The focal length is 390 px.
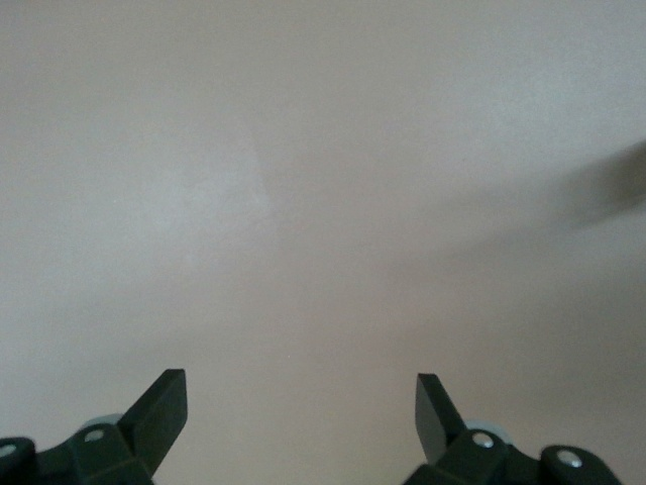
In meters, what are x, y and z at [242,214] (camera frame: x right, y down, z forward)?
(-0.122, -0.047, 0.574)

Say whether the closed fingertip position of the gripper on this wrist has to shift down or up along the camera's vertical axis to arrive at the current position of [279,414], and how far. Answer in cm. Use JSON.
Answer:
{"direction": "down", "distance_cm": 20.2}

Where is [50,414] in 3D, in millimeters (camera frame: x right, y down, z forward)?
(-452, 276, 637)

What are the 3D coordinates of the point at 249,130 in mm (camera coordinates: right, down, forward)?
(-109, -165, 556)

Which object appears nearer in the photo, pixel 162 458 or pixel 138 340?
pixel 162 458

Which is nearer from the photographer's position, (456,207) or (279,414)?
(456,207)

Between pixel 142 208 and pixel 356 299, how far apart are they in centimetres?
34.6

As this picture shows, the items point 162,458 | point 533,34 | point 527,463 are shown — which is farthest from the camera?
point 533,34

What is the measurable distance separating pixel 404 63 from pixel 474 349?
0.423 metres

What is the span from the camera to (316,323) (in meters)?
0.591

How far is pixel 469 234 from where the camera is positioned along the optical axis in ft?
1.837

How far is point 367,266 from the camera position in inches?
22.60

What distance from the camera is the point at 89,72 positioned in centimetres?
55.6

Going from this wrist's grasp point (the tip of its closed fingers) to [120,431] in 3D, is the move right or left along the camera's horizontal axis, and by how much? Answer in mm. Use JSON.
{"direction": "left", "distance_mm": 49}

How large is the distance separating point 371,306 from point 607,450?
42.2cm

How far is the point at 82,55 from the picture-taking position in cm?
55.4

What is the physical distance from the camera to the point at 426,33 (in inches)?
20.70

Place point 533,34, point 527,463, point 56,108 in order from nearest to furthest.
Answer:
1. point 527,463
2. point 533,34
3. point 56,108

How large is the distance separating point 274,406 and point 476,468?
57.0 cm

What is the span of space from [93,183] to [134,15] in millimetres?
245

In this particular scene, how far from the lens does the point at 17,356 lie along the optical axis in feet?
2.051

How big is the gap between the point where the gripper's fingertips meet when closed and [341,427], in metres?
0.501

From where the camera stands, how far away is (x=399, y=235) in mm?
565

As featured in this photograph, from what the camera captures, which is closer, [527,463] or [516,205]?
[527,463]

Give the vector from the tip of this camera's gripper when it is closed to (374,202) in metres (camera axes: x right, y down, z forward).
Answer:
(0.080, -0.125, 0.396)

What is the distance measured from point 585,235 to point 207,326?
1.874 feet

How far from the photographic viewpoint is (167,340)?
0.608 m
